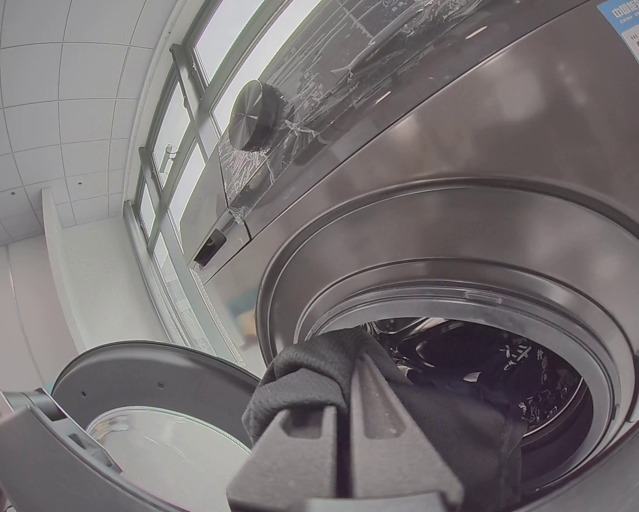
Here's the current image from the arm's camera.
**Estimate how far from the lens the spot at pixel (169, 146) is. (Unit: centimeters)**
181.2cm

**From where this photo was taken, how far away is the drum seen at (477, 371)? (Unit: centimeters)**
38.7cm

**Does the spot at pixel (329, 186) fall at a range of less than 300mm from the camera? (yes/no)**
Yes

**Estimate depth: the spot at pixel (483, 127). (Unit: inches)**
3.4in

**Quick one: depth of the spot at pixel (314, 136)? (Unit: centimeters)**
14.2cm

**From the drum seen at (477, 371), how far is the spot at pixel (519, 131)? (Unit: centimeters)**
49.1cm

